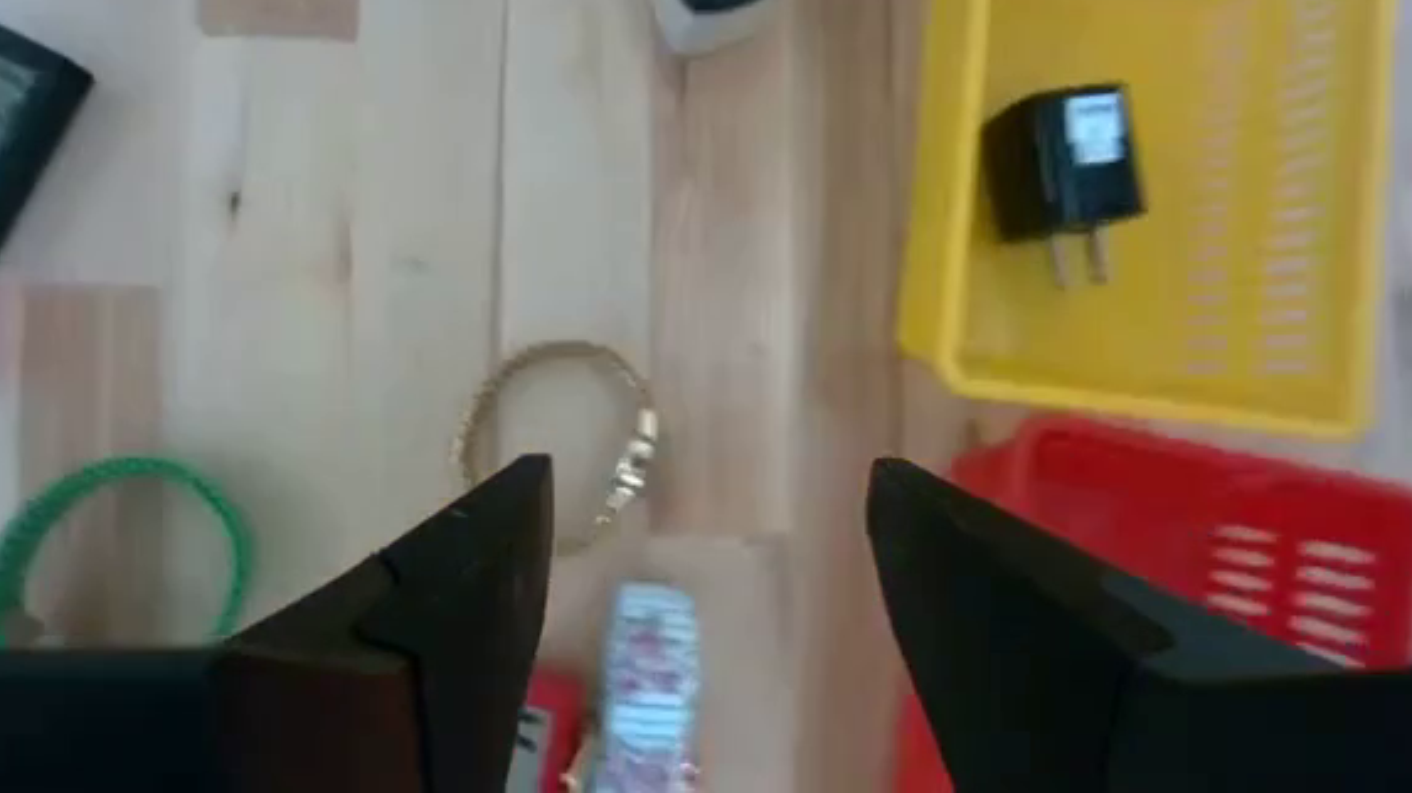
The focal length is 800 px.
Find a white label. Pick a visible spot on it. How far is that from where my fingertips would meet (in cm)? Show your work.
Where the fingertips would meet: at (715, 489), depth ~ 10.9 cm
White label: at (1092, 112), depth ~ 22.0 cm
Ahead = object depth - fingertip depth = 22.0 - 10.9 = 11.1 cm
Right of the fingertips ~ 11.5 cm
Down from the fingertips ~ -8.5 cm
Total distance = sqrt(ahead**2 + right**2 + down**2) = sqrt(11.1**2 + 11.5**2 + (-8.5)**2) = 18.1 cm
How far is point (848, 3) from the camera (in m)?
0.25
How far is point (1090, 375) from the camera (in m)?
0.25
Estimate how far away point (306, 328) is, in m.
0.23
